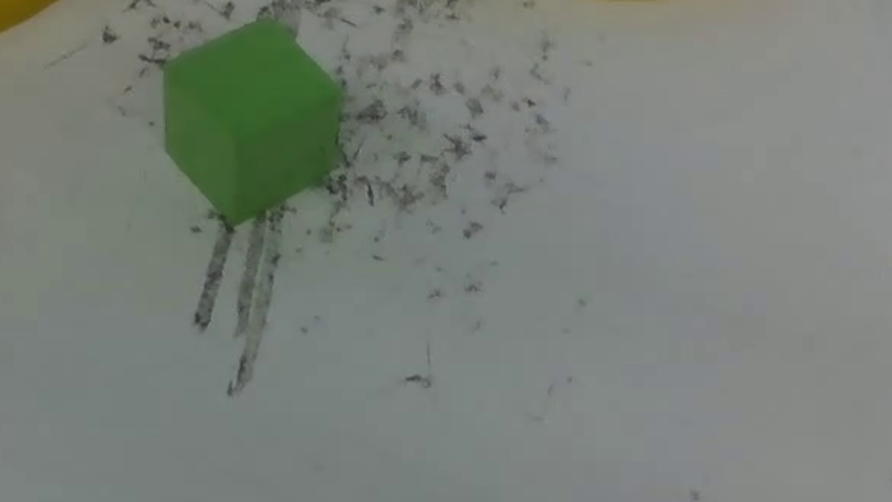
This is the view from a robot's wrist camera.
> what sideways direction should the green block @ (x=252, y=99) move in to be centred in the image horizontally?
right
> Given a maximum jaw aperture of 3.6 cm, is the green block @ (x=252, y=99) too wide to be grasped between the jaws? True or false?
true
